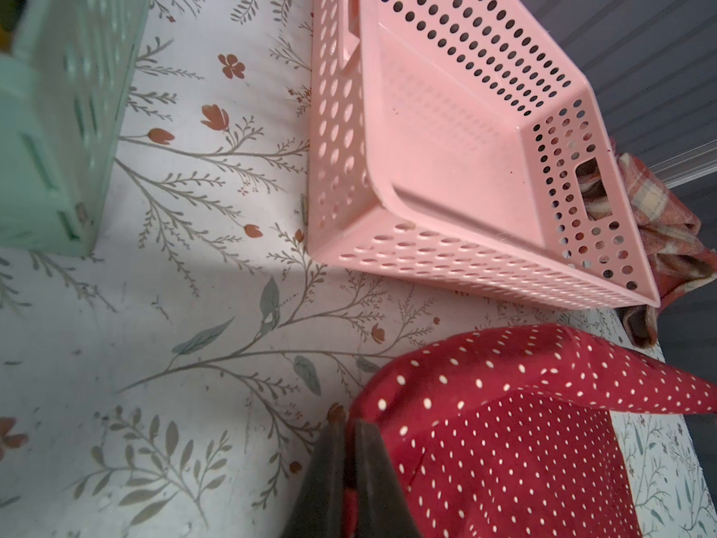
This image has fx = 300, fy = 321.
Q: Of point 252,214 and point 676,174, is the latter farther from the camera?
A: yes
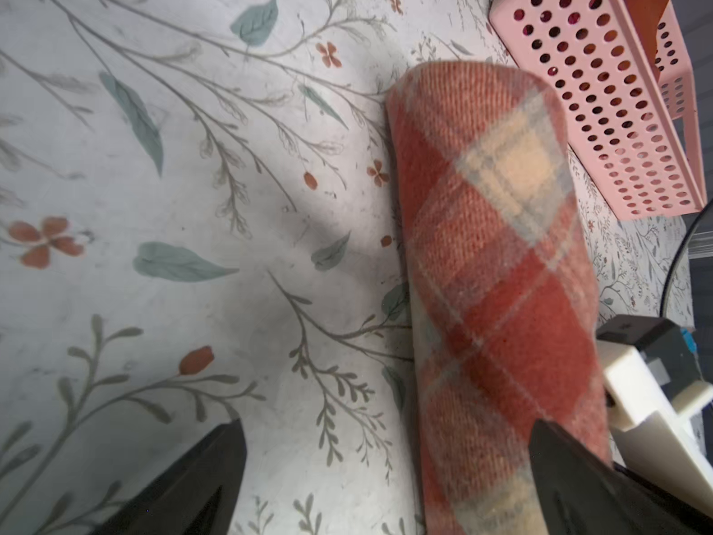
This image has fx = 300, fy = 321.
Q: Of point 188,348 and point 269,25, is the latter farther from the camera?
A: yes
